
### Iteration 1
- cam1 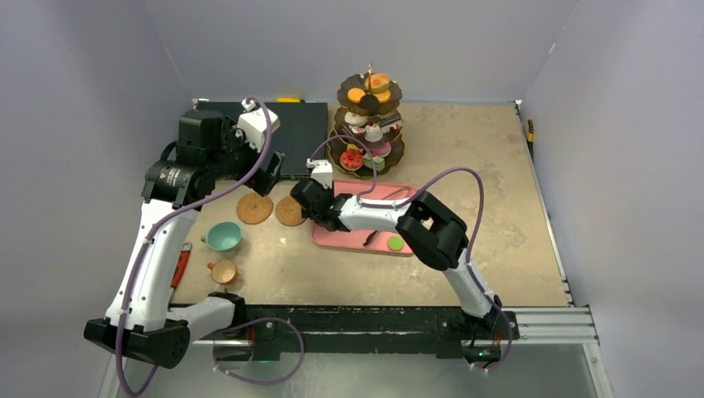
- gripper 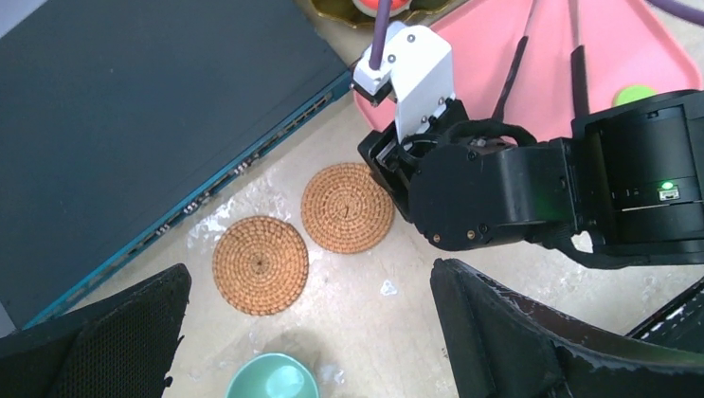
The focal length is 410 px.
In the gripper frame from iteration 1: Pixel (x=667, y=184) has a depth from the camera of 7.5 inches.

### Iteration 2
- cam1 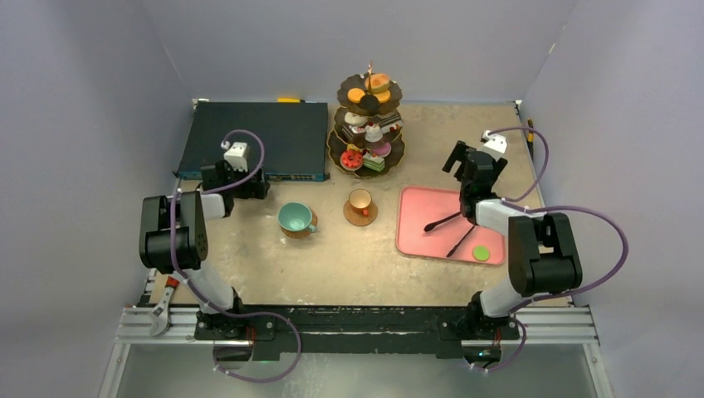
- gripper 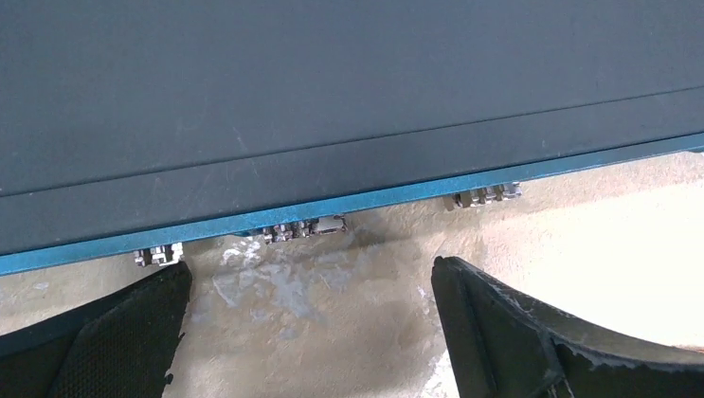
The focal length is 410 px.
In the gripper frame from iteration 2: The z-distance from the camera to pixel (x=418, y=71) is 5.1 inches.
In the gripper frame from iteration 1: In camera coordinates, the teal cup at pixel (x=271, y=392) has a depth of 16.6 inches.
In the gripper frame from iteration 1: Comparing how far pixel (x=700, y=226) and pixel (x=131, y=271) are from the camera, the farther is pixel (x=131, y=271).
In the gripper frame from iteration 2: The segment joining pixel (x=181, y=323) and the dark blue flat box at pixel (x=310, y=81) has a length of 3.6 inches.
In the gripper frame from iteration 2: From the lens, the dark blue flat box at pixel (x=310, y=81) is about 4.8 inches away.
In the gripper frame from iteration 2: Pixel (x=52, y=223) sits 4.2 inches from the camera.
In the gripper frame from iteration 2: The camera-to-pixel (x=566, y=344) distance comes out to 2.8 inches.
